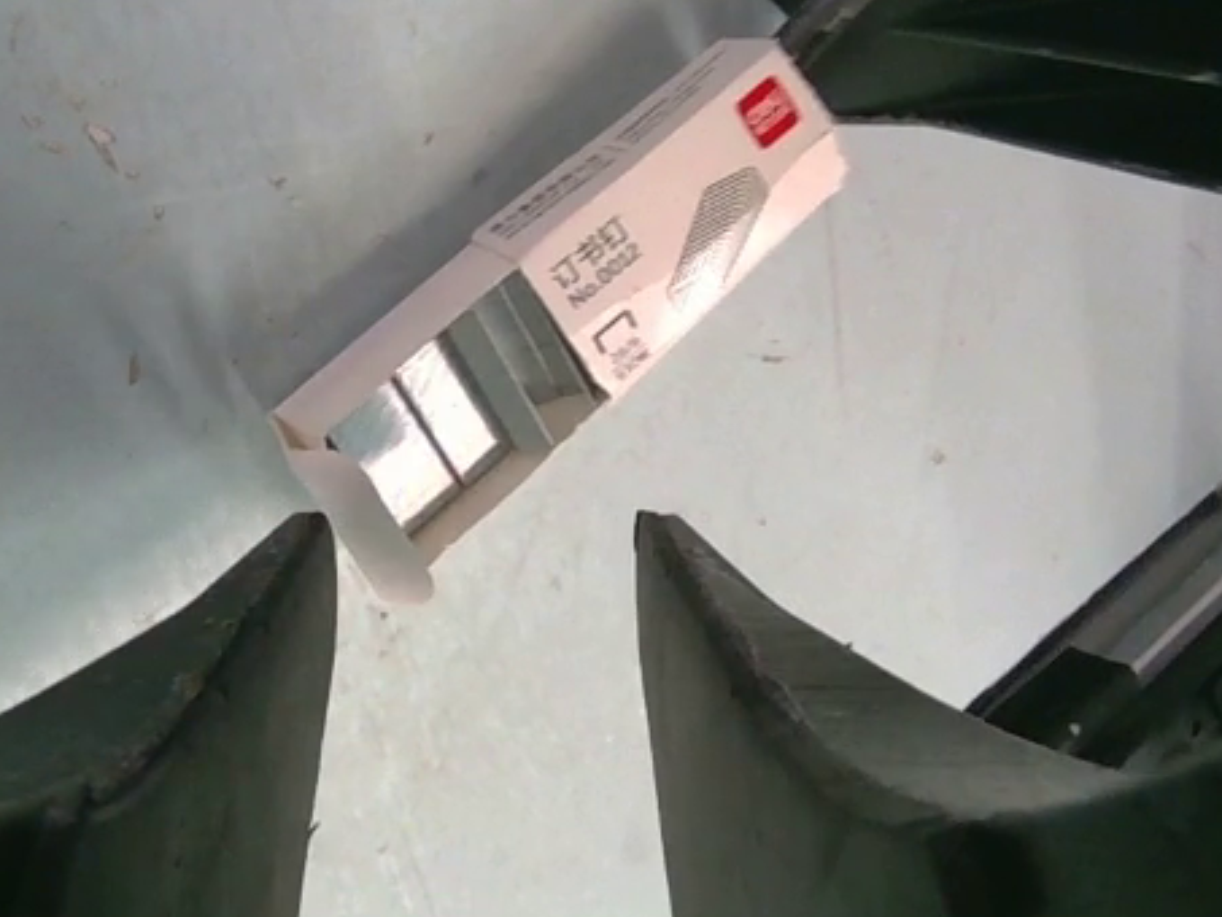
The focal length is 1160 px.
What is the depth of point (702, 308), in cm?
17.9
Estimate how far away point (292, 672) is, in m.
0.111
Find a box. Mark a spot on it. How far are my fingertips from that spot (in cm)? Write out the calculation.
Where the fingertips would meet: pixel (482, 538), depth ≈ 14.9 cm
Box: pixel (611, 254), depth ≈ 16.9 cm
Ahead = object depth − fingertip depth = 16.9 − 14.9 = 2.0 cm
Right of the fingertips ≈ 1.9 cm
Down from the fingertips ≈ -3.9 cm
Straight-line distance = √(ahead² + right² + down²) = √(2.0² + 1.9² + (-3.9)²) = 4.8 cm
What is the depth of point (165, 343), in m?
0.153
